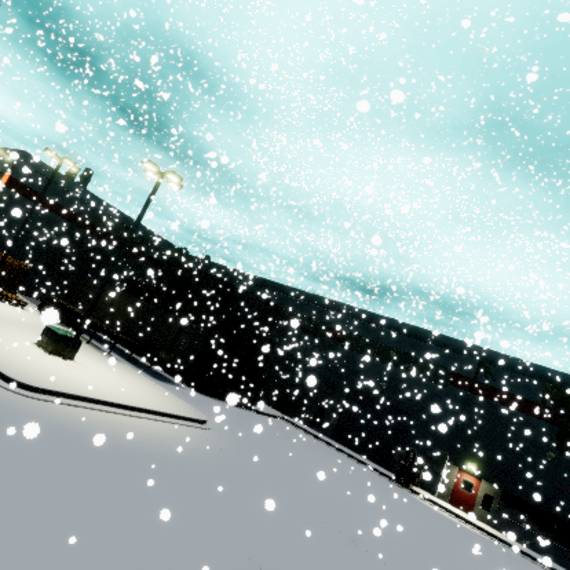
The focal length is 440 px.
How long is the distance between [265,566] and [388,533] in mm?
9611

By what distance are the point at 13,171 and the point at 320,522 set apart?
35.1 meters

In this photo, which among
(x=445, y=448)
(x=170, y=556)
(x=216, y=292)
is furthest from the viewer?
(x=216, y=292)

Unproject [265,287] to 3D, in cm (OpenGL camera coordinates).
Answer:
(-224, 1, -4558)

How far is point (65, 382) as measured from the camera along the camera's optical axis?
1624 centimetres

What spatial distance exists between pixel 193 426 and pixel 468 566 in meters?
12.4

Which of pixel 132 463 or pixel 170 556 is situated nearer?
pixel 170 556

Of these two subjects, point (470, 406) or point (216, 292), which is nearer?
point (470, 406)

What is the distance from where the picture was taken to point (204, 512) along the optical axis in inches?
460

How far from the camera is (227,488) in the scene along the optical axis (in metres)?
14.4

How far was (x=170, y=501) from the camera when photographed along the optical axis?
37.1 ft

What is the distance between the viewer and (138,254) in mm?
46945

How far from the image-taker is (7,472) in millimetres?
8851

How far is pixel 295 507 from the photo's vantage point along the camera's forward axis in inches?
624

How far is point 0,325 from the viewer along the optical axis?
20428mm

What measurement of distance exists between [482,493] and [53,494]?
30.0 meters

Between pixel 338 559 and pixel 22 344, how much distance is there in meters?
14.9

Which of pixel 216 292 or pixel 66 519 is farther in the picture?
pixel 216 292

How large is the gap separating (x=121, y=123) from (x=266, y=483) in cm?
1340

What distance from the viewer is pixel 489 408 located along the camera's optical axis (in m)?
32.9

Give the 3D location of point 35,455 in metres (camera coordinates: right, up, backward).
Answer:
(-5.75, -3.84, -10.15)

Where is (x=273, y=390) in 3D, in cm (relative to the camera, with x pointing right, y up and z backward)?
(-127, -943, -4169)

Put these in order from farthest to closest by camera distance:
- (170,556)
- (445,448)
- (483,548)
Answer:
(445,448), (483,548), (170,556)
